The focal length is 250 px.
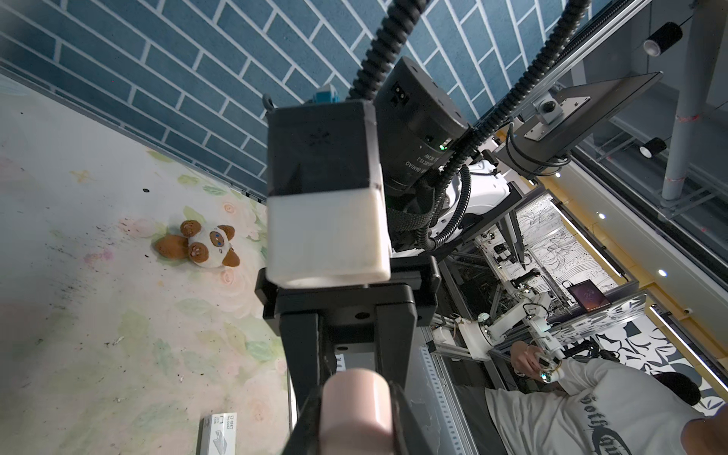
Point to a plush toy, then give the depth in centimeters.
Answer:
(197,245), 38.2 centimeters

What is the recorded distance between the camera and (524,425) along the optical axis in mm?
920

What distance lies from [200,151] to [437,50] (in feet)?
1.731

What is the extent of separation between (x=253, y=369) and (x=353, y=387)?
1.186 ft

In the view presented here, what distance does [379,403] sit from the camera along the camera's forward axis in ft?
0.247

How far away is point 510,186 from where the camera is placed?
0.369m

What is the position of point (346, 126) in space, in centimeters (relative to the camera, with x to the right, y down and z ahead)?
(-0.2, -2.9, 6.5)

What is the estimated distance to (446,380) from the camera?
0.789 m

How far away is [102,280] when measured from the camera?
310 millimetres

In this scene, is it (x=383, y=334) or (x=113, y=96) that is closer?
(x=383, y=334)

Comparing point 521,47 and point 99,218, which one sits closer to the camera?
point 99,218

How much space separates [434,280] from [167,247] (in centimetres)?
39.6

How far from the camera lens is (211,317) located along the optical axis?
0.378 meters

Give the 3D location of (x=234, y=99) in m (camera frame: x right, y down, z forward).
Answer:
(-0.232, -0.268, 0.494)

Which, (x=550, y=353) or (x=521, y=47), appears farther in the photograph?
(x=550, y=353)

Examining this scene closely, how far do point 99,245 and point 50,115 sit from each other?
8.37 inches

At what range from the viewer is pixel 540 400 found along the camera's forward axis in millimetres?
942

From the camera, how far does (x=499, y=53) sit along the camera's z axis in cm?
52.7
